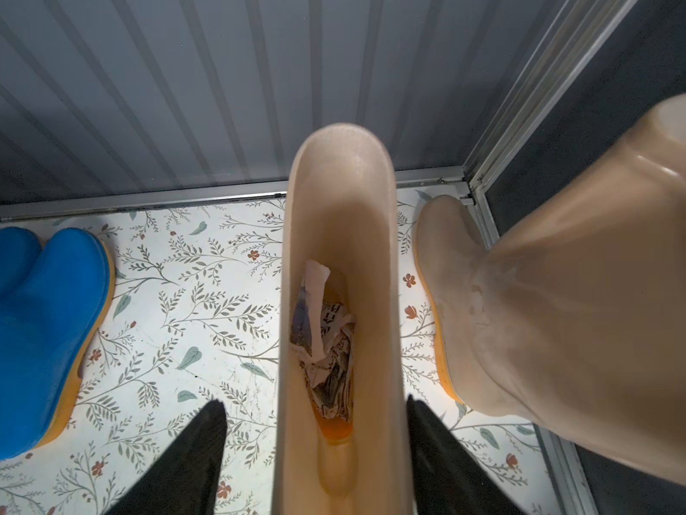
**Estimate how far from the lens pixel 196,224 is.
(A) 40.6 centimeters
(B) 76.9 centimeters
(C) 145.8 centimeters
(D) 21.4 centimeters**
A

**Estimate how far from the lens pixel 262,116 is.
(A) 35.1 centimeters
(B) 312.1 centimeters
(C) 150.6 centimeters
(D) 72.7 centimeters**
A

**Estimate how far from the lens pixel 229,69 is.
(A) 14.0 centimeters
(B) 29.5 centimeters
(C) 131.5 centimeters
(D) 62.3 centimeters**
B

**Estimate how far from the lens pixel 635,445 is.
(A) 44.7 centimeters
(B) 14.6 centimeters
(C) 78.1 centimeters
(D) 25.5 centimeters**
B

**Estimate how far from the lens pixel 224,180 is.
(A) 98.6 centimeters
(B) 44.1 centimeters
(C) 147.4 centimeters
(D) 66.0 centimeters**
B

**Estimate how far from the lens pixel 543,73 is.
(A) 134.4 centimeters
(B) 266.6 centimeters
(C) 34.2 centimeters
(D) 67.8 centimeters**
C

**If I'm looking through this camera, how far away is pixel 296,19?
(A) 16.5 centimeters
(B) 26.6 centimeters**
B

